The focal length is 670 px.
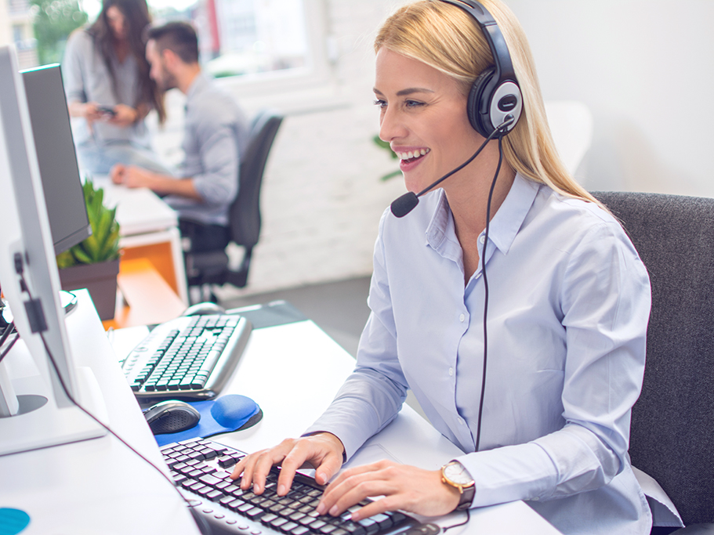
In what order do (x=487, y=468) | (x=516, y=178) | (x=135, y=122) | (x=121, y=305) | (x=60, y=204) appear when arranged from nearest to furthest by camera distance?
1. (x=487, y=468)
2. (x=516, y=178)
3. (x=60, y=204)
4. (x=121, y=305)
5. (x=135, y=122)

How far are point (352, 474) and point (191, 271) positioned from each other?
2070 millimetres

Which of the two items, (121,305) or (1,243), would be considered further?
(121,305)

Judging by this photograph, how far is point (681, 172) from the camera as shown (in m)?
2.26

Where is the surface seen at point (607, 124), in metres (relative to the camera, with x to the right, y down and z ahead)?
(0.95, -0.54, 2.58)

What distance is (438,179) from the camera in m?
0.92

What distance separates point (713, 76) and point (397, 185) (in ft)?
6.43

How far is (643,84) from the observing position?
2381mm

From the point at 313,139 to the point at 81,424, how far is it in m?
3.07

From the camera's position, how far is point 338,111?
3663 millimetres

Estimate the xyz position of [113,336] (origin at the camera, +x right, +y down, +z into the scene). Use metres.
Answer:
(-0.47, 0.13, 1.28)

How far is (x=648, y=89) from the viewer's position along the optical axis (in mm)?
2361

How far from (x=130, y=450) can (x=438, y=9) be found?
66 centimetres

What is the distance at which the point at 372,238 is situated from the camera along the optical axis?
388cm

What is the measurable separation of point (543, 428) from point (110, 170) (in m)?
2.70

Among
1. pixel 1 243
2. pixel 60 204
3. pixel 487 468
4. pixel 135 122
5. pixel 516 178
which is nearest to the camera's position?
pixel 1 243

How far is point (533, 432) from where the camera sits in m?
0.87

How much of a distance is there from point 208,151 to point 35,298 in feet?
7.62

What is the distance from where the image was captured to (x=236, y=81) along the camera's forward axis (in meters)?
3.58

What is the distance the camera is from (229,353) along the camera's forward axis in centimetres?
112

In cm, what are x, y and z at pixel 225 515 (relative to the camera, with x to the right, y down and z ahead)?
(-14, 26, 69)

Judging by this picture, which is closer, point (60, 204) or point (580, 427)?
point (580, 427)

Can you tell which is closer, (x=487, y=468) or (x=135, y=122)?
(x=487, y=468)
